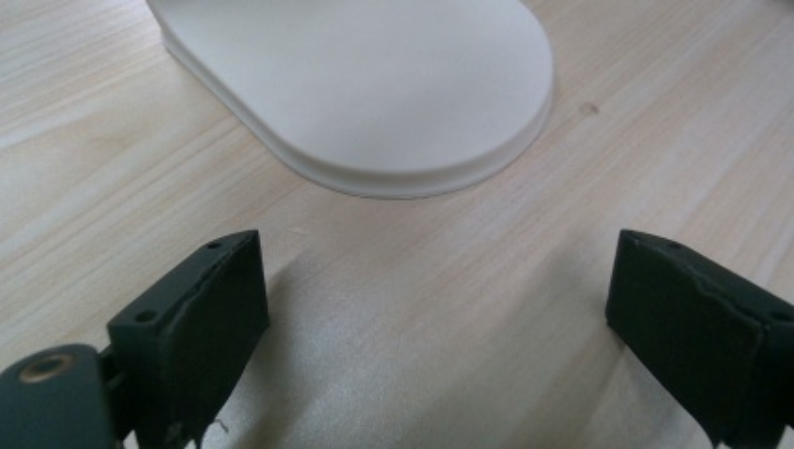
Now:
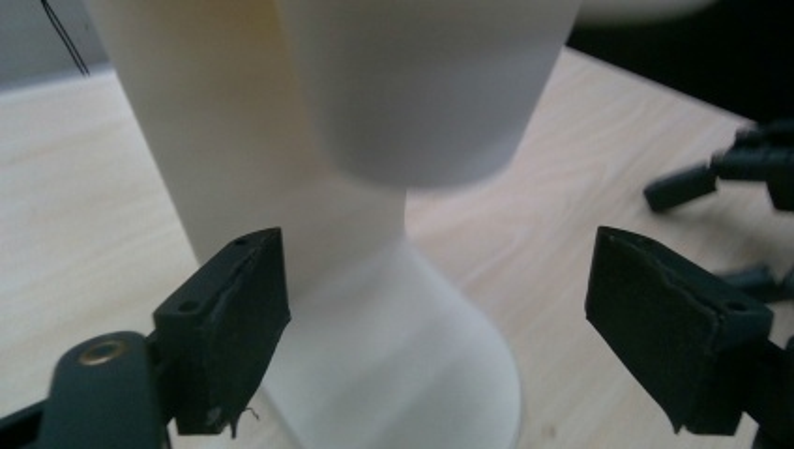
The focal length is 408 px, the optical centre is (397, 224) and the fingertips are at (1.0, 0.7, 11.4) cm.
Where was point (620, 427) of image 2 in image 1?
[683, 102]
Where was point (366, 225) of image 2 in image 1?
out of view
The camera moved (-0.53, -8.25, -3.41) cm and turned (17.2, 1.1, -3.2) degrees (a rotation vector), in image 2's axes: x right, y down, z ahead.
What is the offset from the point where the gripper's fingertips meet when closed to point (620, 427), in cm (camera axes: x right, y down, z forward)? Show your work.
Match in image 1: (683, 102)
Lens distortion: small
With the camera's turn undone = (683, 102) rotated by (-17.2, -1.1, 3.2) degrees = (664, 244)
Parallax in y = 244 - 427 = -183 px
Pixels from centre = 244 - 224 = 20 px
Depth = (focal length * move down - pixels from centre * move ahead) / parallax = (408 * (-8.25) - 20 * (-3.41)) / (-183) = (-3366 - (-68.2)) / (-183) = -3297.8 / (-183) = 18.0 cm
Right of the camera: about 10.0 cm
Down from the camera: about 9.1 cm
Offset = (right, down, depth) - fingertips = (10.0, 9.1, 18.0) - (1.0, 0.7, 11.4) = (9.0, 8.4, 6.6) cm
Would the fingertips close on that exact spot? no
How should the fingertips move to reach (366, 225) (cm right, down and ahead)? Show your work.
Match in image 1: out of view, so can't triangulate
Depth by eye: about 22.0 cm
Right of the camera = (x - centre x) * depth / focal length = (366 - 397) * 22.0 / 408 = -1.7 cm
Down from the camera = (y - centre y) * depth / focal length = (225 - 224) * 22.0 / 408 = 0.1 cm
Offset = (right, down, depth) - fingertips = (-1.7, 0.1, 22.0) - (1.0, 0.7, 11.4) = (-2.7, -0.6, 10.6) cm
Would the fingertips close on that exact spot? no
